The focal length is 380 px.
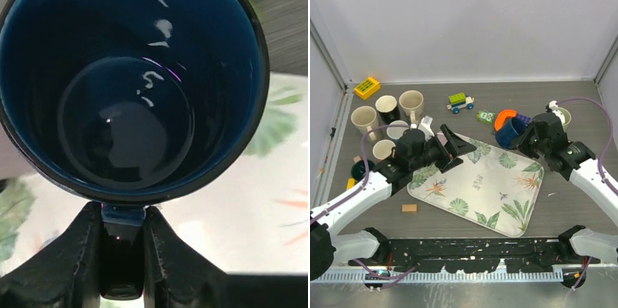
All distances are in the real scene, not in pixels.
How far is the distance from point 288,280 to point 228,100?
11.1 centimetres

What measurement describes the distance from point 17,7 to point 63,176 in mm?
56

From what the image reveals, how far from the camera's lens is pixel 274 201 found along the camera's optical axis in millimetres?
300

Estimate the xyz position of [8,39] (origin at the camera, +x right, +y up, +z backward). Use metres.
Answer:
(-0.046, 0.036, -0.119)

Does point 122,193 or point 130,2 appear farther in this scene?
point 130,2

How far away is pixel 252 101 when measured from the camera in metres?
0.123

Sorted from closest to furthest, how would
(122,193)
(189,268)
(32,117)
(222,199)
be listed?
1. (189,268)
2. (122,193)
3. (32,117)
4. (222,199)

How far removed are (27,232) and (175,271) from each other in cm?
40.2

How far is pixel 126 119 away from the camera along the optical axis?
0.536ft

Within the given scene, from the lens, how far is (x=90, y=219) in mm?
122

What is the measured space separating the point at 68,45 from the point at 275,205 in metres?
0.215

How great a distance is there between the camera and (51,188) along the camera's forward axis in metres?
0.417

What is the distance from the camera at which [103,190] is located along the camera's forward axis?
4.50 inches

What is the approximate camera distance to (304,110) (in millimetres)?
285

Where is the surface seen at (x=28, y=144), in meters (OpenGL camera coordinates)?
(-0.038, 0.003, -0.114)

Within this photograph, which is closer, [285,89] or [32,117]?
[32,117]

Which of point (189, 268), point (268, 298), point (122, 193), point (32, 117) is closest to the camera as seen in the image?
point (268, 298)

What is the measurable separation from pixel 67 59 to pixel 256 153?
0.195 meters

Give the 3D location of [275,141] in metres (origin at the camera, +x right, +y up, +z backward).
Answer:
(0.092, 0.009, -0.296)

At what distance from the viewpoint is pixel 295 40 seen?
0.944ft

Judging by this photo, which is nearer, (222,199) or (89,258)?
(89,258)

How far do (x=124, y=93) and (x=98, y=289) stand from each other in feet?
0.265

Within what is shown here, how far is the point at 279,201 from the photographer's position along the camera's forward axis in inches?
11.74
